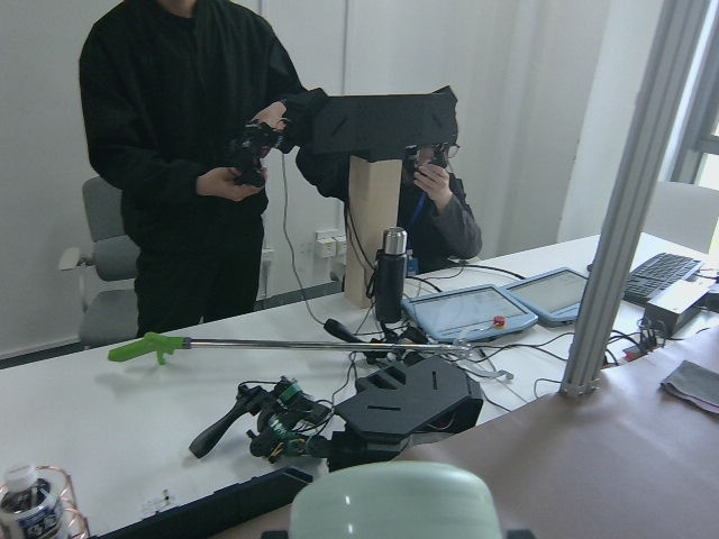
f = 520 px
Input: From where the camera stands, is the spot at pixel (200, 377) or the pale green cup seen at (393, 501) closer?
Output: the pale green cup seen at (393, 501)
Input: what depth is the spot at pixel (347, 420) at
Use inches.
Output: about 32.1 inches
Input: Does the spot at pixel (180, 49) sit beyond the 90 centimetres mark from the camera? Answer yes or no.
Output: yes
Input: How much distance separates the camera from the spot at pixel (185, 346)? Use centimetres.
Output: about 107.8 centimetres
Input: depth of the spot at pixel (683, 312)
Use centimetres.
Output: about 131.5 centimetres
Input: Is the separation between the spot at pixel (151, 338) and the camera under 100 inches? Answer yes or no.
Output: yes
